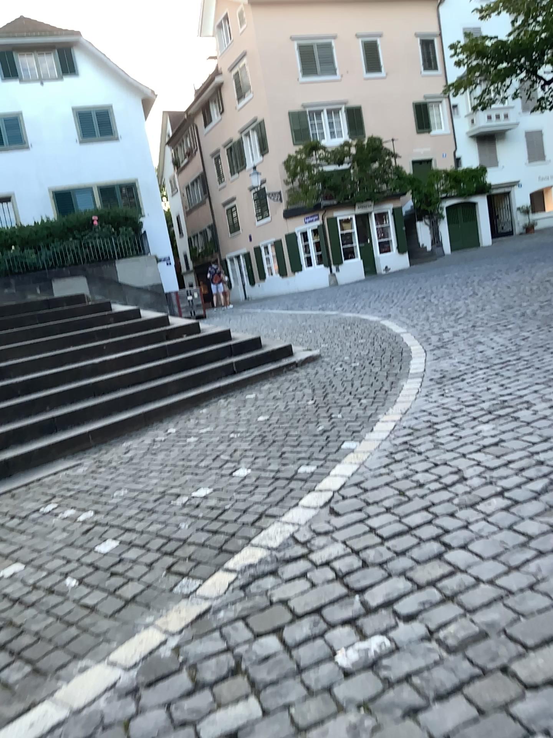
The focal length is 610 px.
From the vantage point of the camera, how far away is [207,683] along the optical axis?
1997mm

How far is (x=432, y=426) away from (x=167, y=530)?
1906 mm

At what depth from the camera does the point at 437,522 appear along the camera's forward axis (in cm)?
275

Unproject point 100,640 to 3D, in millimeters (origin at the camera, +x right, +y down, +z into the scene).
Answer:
(-664, 1062, 2340)

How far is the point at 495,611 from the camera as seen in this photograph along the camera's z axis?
6.66 feet

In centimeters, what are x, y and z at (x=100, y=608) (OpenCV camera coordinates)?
(-73, 103, 256)

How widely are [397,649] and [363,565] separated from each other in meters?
0.57

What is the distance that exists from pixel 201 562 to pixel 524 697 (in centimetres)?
154

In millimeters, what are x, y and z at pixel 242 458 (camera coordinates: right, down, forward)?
(-229, 673, 4242)

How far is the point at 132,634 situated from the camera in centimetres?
235

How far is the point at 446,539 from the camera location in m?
2.58

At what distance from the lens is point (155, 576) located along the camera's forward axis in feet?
9.04

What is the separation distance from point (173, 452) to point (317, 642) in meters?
2.73

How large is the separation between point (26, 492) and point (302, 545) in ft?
7.47

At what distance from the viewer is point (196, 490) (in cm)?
374

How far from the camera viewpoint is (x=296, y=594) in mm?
2414

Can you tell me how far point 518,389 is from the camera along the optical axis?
178 inches
